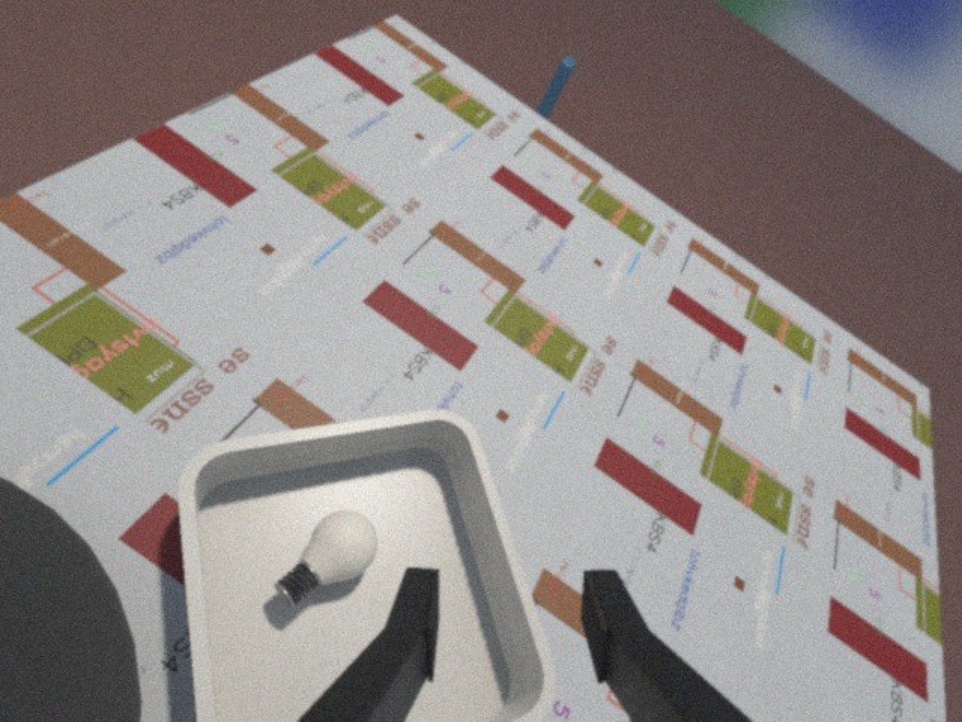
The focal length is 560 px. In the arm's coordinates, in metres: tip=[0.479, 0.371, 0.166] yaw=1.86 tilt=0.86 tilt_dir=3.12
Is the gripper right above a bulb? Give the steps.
Bulb: at (331, 555)
Where the gripper would land if lowered straight down: (394, 646)
Offset right in the picture ≈ -0.036 m
Offset up in the picture ≈ 0.030 m
Picture right, in the arm's axes = (cos(yaw), sin(yaw)) = (cos(1.86), sin(1.86)) = (-0.285, 0.958)
Picture up, in the arm's axes = (-sin(yaw), cos(yaw)) = (-0.958, -0.285)
Move = offset right × picture right + offset up × picture up = -0.036 × (-0.285, 0.958) + 0.030 × (-0.958, -0.285) = (-0.018, -0.043) m
New position = tip + move = (0.479, 0.371) + (-0.018, -0.043) = (0.461, 0.328) m
Distance to move = √((-0.018)² + (-0.043)²) = 0.047 m
Lined up (within 0.02 m)? 0.047 ≥ 0.02, so no
